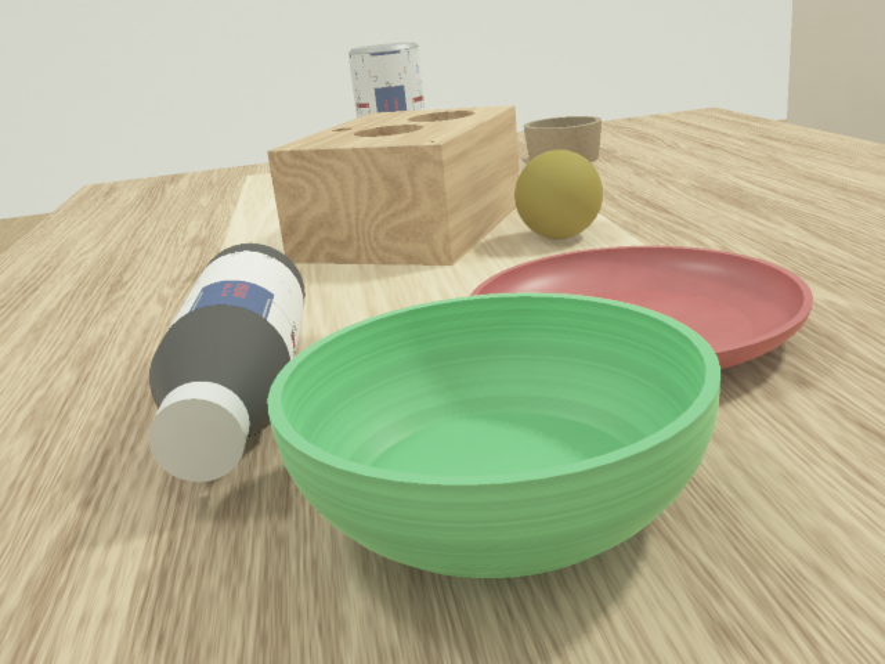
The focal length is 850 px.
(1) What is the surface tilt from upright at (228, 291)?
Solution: 82°
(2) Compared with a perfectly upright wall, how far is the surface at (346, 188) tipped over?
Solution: 0°
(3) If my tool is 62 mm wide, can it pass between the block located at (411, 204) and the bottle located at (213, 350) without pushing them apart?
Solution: Yep
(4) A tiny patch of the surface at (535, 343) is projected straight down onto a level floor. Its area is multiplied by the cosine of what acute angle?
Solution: 72°
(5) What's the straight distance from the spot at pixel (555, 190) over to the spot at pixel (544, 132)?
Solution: 257 mm
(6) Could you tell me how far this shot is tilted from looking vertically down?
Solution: 69°
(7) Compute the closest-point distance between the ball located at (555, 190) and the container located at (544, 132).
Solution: 199 mm
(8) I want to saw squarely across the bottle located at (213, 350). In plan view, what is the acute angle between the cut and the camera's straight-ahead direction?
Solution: 85°
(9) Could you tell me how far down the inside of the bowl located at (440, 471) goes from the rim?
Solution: 38 mm
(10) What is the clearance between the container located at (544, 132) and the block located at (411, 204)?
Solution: 128 mm
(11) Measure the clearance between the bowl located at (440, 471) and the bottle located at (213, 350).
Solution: 18 mm
